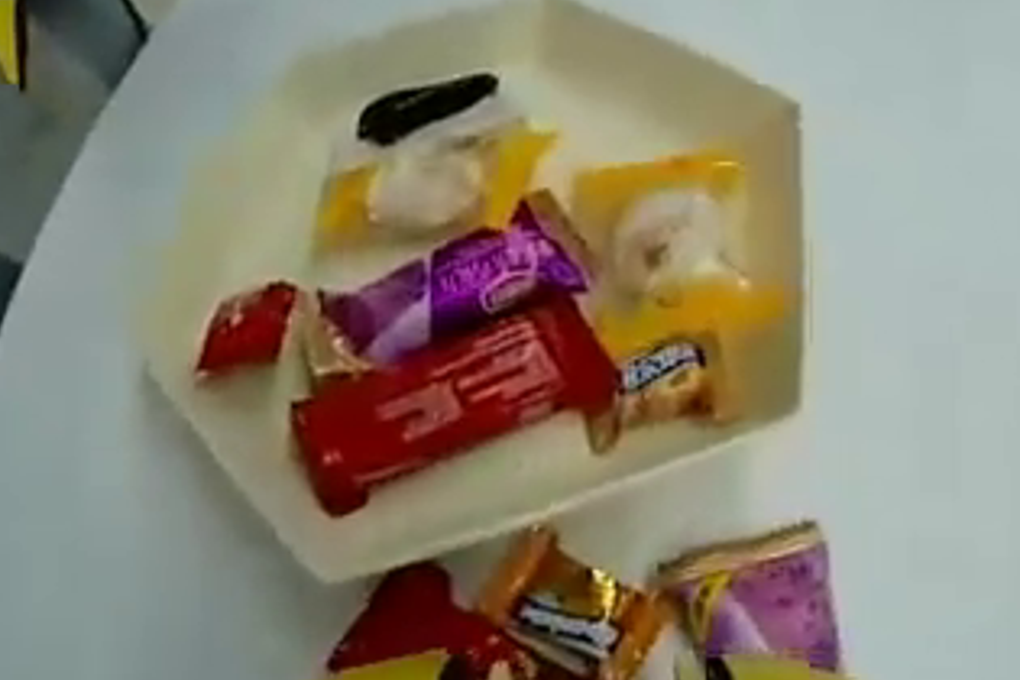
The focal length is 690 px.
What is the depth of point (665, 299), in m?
0.180
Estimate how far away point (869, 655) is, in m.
0.155
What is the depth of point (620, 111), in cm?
24.2
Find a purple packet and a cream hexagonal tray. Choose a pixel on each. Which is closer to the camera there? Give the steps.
Purple packet: pixel (477, 276), depth ≈ 18.5 cm
Cream hexagonal tray: pixel (626, 92), depth ≈ 24.1 cm
Compare the depths: 18.5 < 24.1
Closer: purple packet
